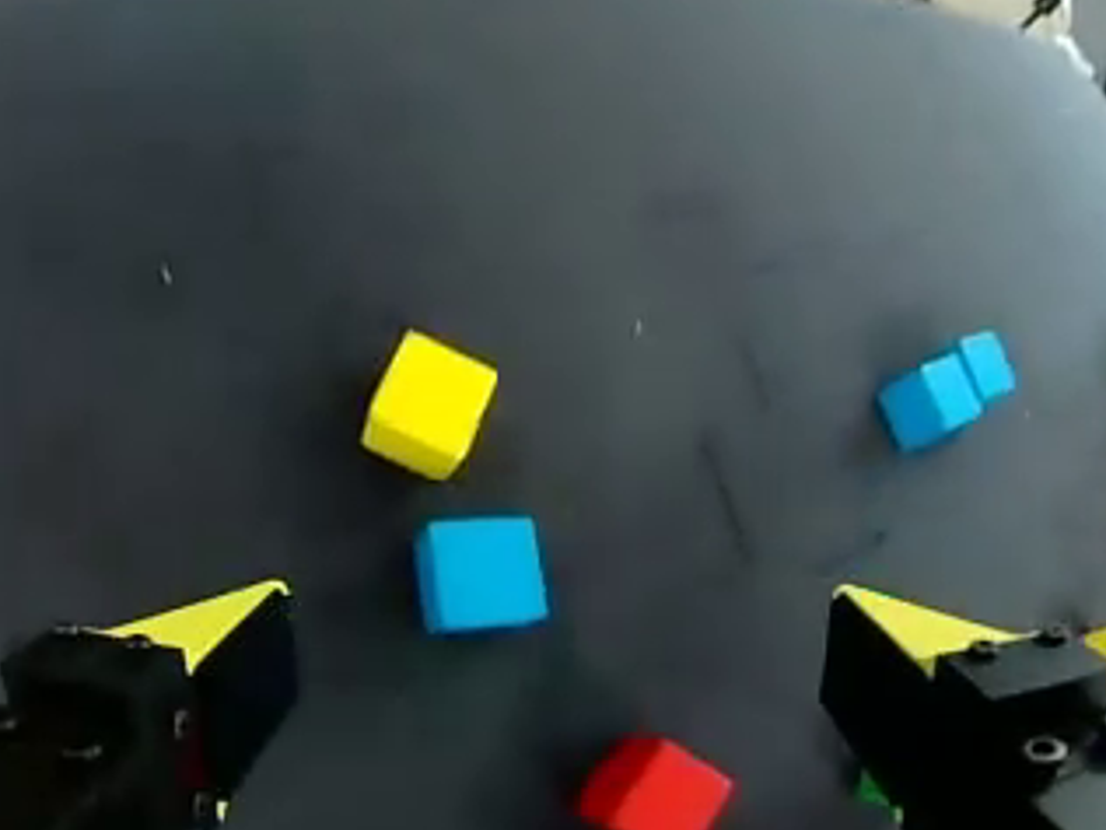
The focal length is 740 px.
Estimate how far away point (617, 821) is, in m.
0.170
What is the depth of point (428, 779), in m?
0.186
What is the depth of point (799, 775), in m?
0.218
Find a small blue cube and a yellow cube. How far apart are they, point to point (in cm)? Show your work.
Small blue cube: at (477, 572), depth ≈ 19.1 cm
Yellow cube: at (428, 400), depth ≈ 20.9 cm
Gap across the image ≈ 4.8 cm
Depth gap = 20.9 - 19.1 = 1.8 cm
Straight-line distance = √(gap across the image² + depth gap²) = √(4.8² + 1.8²) = 5.1 cm
